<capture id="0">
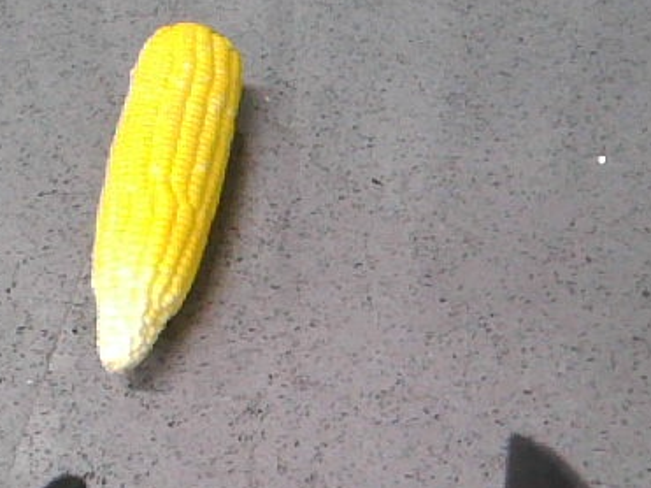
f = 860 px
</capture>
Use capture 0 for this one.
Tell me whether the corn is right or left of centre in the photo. left
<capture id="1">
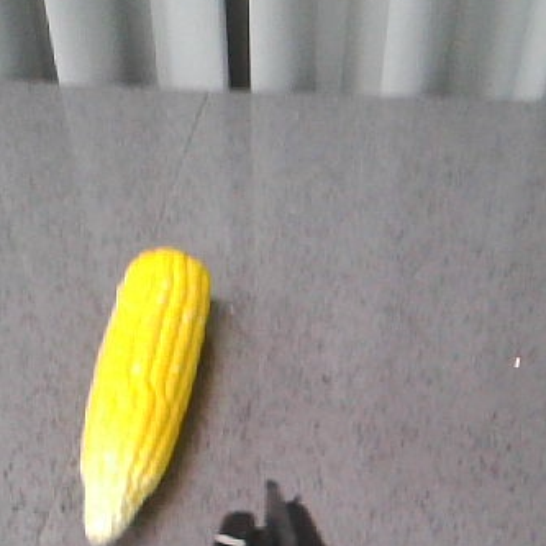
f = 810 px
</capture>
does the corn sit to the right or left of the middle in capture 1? left
